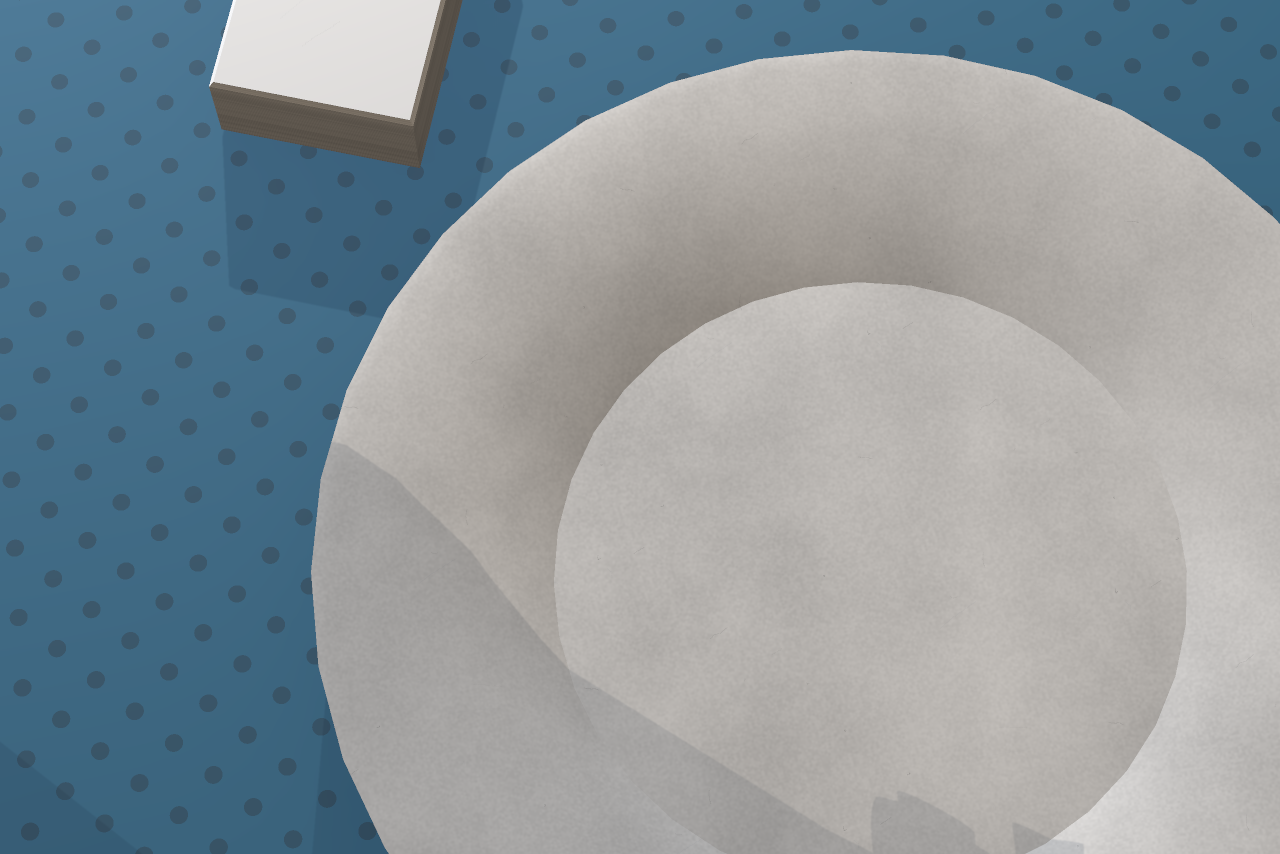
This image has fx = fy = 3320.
Query: So how far away from us is the spot at pixel (582, 600) in this picture? Answer in cm. Reply in plain English.
Result: I'd estimate 63.4 centimetres.
Query: Range to the spot at pixel (370, 142)? Answer in cm. Reply in plain English.
Result: It's 66.0 centimetres away.
Query: Where along the depth axis is the spot at pixel (808, 575), counting from the camera? Answer in cm. Reply in plain English.
Result: About 63.6 centimetres from the camera.
Query: what depth is the spot at pixel (984, 730) at
Answer in cm. Reply in plain English.
Result: Around 62.6 centimetres.
Query: If I'm looking through this camera, how far away is the spot at pixel (480, 750)? Answer in cm. Reply in plain English.
Result: Approximately 61.7 centimetres.
Query: How far is the spot at pixel (808, 575) away from the spot at pixel (984, 730)? Answer in cm. Reply in plain English.
Result: I'd say 4.5 centimetres.
Query: For the log: distance between the spot at pixel (582, 600) and the spot at pixel (370, 142)? Answer in cm. Reply in plain English.
Result: Best guess: 10.2 centimetres.
Query: Please estimate how far the spot at pixel (646, 822) lies from the spot at pixel (42, 379). Answer in cm. Reply in plain English.
Result: About 14.9 centimetres, straight-line.
